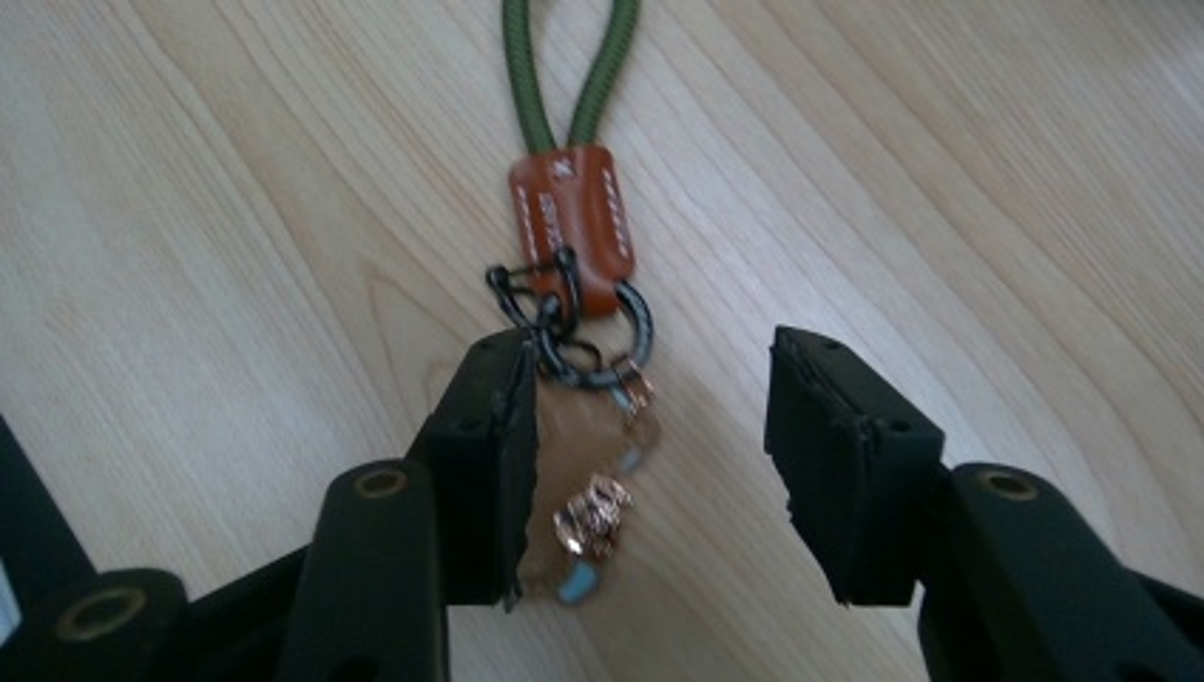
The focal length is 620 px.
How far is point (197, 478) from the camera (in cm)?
15.5
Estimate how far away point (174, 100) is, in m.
0.164
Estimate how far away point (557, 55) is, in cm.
15.9
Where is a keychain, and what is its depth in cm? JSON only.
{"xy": [600, 430], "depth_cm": 14.6}
